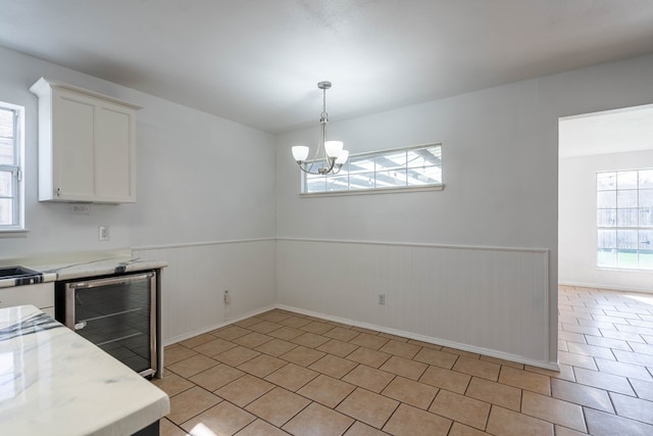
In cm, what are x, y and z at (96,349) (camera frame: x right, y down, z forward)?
(-59, 34, 83)

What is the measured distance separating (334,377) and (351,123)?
282cm

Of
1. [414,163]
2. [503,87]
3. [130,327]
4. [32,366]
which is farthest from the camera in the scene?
[414,163]

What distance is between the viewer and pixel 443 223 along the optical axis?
131 inches

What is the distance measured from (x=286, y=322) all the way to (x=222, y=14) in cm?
326

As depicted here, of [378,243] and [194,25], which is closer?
[194,25]

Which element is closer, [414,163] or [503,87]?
[503,87]

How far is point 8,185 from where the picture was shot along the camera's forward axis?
2.41 m

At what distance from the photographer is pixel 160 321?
2.57m

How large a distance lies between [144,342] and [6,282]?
3.32 ft

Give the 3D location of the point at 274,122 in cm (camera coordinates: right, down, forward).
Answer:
(-65, -121, 409)

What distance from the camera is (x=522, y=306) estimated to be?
2912 mm

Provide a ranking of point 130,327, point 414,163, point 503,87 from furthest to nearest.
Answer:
point 414,163, point 503,87, point 130,327

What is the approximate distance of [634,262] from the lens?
5.74 metres

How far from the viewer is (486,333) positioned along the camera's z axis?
3082 millimetres

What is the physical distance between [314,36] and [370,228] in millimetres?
2190

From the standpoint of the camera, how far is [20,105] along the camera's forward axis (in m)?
2.39

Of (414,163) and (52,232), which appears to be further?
(414,163)

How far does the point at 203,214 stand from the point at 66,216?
129cm

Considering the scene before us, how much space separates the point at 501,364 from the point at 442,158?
2.00 meters

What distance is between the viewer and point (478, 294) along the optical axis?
3135 mm

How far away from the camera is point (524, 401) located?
226 centimetres

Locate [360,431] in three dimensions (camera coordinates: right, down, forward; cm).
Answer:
(21, 130, 197)
